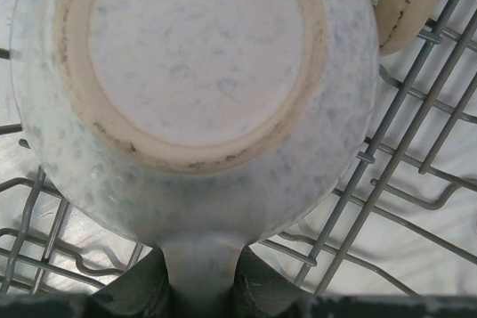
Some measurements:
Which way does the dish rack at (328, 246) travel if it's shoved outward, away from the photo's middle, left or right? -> right
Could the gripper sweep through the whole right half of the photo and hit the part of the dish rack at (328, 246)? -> yes
